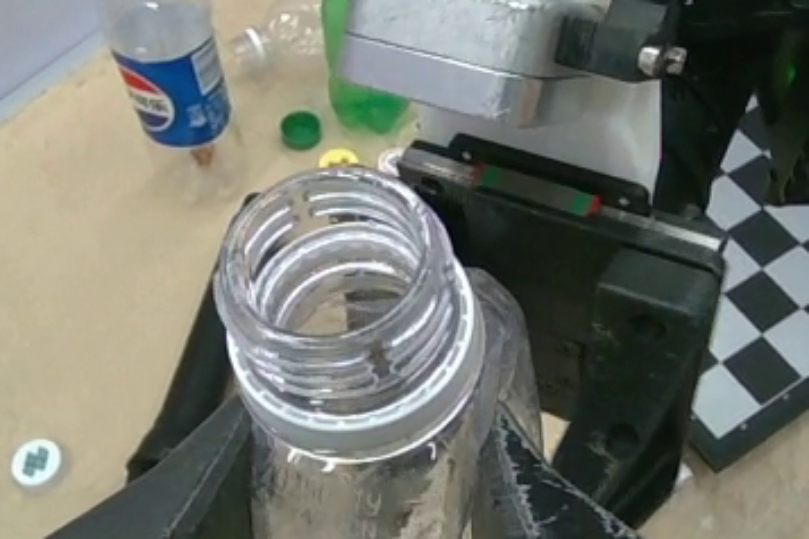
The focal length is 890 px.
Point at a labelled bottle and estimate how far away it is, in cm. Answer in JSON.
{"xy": [157, 26], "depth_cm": 50.1}
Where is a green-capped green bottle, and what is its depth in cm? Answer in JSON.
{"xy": [363, 109], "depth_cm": 64.8}
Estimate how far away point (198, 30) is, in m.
0.51
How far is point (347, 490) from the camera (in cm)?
12.2
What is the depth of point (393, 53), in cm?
16.3
